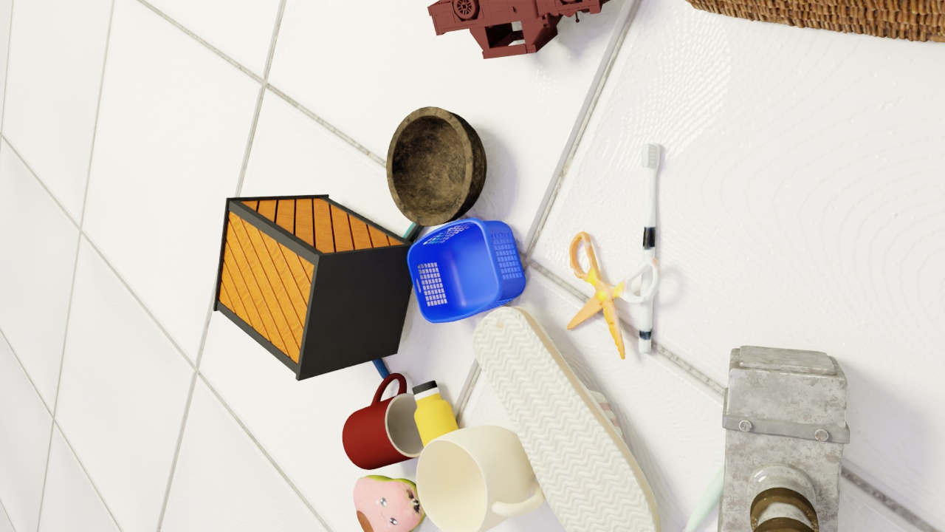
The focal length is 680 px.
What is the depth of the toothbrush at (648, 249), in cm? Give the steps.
Edge pixels: (651, 144), (643, 354)
True size across the view ≈ 18.5 cm
Apparent size = √((651 − 643)² + (354 − 144)²) = 210 px
Depth = focal length × true size ÷ apparent size = 680 × 18.5 ÷ 210 = 59.9 cm
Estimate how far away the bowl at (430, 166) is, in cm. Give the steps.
Edge pixels: (436, 106), (436, 225)
True size across the view ≈ 12.5 cm
Apparent size = 225 − 106 = 119 px
Depth = focal length × true size ÷ apparent size = 680 × 12.5 ÷ 119 = 71.4 cm
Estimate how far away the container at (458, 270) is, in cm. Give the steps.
Edge pixels: (413, 287), (520, 254)
True size across the view ≈ 11.6 cm
Apparent size = √((520 − 413)² + (287 − 254)²) = 112 px
Depth = focal length × true size ÷ apparent size = 680 × 11.6 ÷ 112 = 70.4 cm
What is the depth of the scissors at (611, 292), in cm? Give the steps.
Edge pixels: (655, 259), (619, 356)
True size across the view ≈ 9.4 cm
Apparent size = √((655 − 619)² + (356 − 259)²) = 103 px
Depth = focal length × true size ÷ apparent size = 680 × 9.4 ÷ 103 = 62.1 cm
